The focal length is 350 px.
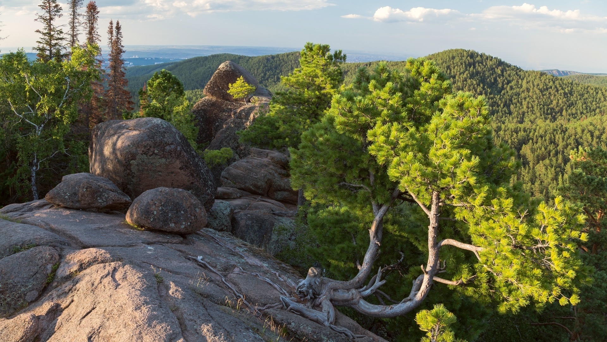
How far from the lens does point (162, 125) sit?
1339 centimetres

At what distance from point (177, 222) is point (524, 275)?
9327 mm

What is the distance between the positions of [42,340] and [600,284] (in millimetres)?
19729

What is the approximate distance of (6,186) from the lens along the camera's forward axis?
20625 millimetres

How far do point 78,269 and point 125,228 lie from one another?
10.5 ft

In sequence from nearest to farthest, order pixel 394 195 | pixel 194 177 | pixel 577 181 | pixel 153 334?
1. pixel 153 334
2. pixel 394 195
3. pixel 194 177
4. pixel 577 181

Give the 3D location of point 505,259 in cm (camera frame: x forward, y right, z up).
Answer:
(788, 448, -196)

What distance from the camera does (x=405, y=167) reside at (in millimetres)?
8320

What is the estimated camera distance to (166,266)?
28.3 feet

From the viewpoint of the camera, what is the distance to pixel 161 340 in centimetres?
565

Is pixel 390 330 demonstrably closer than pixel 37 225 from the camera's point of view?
No

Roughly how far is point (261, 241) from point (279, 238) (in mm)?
901

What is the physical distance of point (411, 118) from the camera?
10.3m

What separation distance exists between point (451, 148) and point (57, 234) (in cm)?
999

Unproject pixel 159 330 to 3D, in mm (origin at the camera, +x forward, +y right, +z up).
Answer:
(5852, -2372, -2623)

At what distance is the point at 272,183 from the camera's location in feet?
77.2

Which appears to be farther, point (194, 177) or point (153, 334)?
point (194, 177)

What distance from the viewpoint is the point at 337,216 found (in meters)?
13.1

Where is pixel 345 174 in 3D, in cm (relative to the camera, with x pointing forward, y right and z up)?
(1060, 126, -11)

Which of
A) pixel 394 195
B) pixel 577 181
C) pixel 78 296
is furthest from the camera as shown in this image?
pixel 577 181

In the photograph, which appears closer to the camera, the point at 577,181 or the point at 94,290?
the point at 94,290

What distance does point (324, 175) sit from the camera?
10773 millimetres

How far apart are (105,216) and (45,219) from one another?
1.67 m
